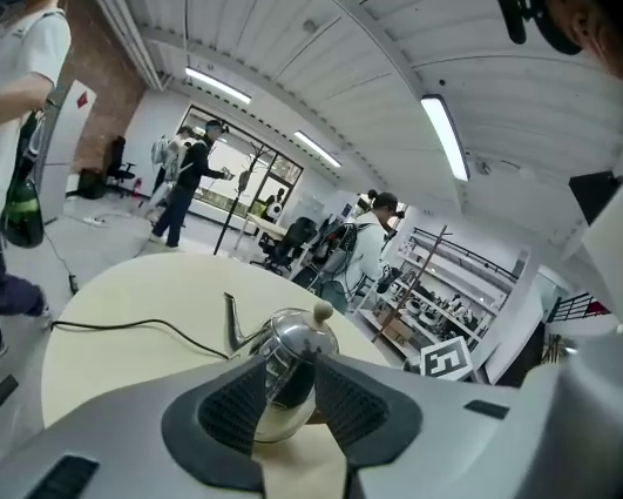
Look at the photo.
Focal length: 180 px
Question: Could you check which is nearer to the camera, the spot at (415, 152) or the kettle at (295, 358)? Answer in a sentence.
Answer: In this photo, of the spot at (415, 152) and the kettle at (295, 358), the one closer to the camera is the kettle at (295, 358).

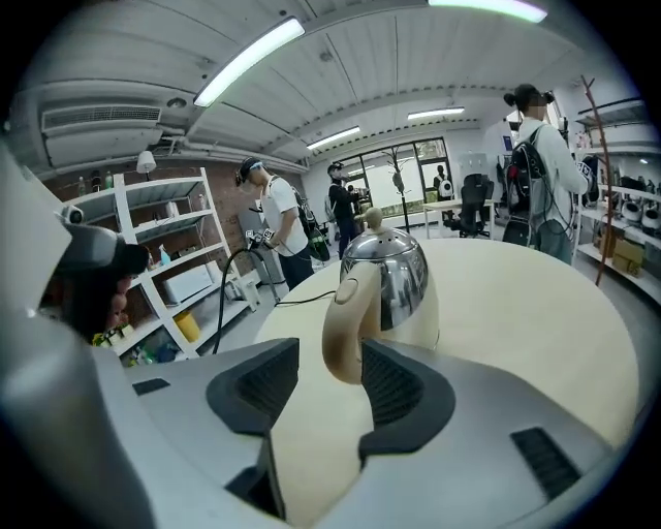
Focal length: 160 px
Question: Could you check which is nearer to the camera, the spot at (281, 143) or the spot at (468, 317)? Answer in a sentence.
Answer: In this photo, of the spot at (281, 143) and the spot at (468, 317), the one closer to the camera is the spot at (468, 317).

